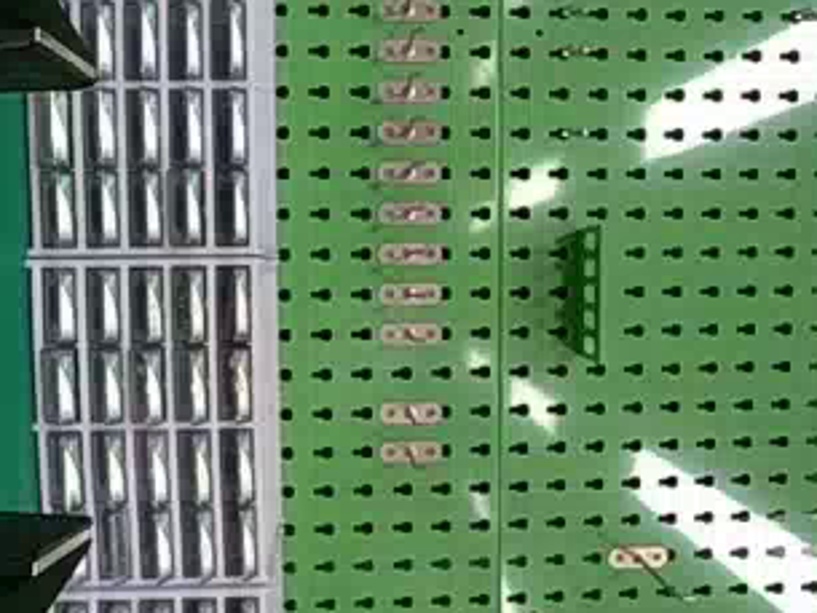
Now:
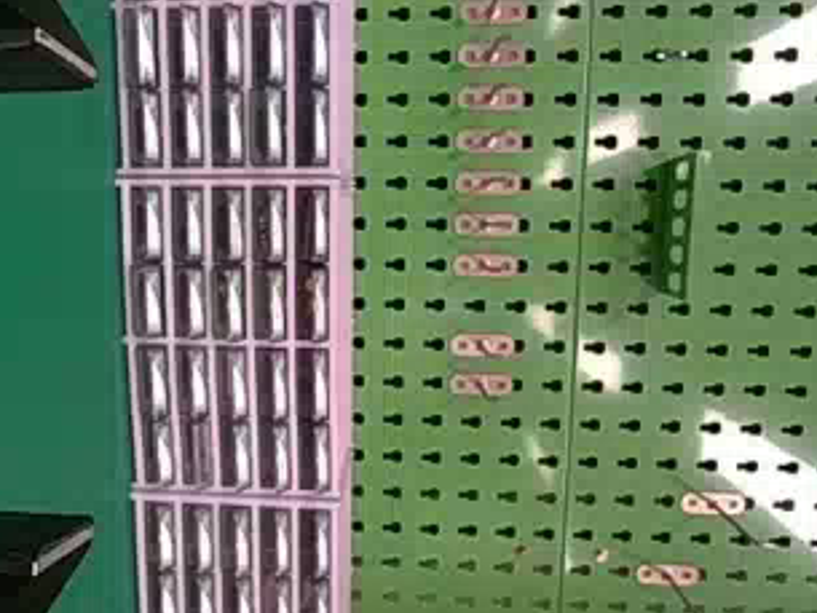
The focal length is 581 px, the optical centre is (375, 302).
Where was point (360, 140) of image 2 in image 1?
[283, 213]
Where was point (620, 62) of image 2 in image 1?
[528, 139]
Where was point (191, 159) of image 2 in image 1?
[107, 239]
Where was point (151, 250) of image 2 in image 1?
[64, 333]
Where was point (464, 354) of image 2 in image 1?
[392, 422]
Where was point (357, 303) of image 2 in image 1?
[284, 375]
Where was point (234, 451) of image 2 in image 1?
[155, 540]
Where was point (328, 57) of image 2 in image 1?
[246, 140]
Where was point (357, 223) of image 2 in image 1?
[282, 295]
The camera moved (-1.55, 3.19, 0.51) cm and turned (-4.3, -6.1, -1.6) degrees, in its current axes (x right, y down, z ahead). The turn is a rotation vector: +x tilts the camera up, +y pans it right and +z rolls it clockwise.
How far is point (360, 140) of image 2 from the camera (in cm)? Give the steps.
In image 1: (283, 213)
Lens distortion: small
Without the rotation = (283, 213) rotated by (4.3, 6.1, 1.6) degrees = (348, 167)
Shift in y = 167 - 140 = 27 px
Pixels from centre = 167 - 302 = -135 px
Depth = (focal length * move down - pixels from centre * move ahead) / shift = (581 * 3.19 - (-135) * 0.51) / 27 = (1853.39 - (-68.85)) / 27 = 1922.24 / 27 = 71.2 cm
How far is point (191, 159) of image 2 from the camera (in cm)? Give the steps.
In image 1: (107, 239)
Lens distortion: small
Without the rotation = (107, 239) rotated by (4.3, 6.1, 1.6) degrees = (179, 192)
Shift in y = 192 - 159 = 33 px
Pixels from centre = 192 - 302 = -110 px
Depth = (focal length * move down - pixels from centre * move ahead) / shift = (581 * 3.19 - (-110) * 0.51) / 33 = (1853.39 - (-56.1)) / 33 = 1909.49 / 33 = 57.9 cm
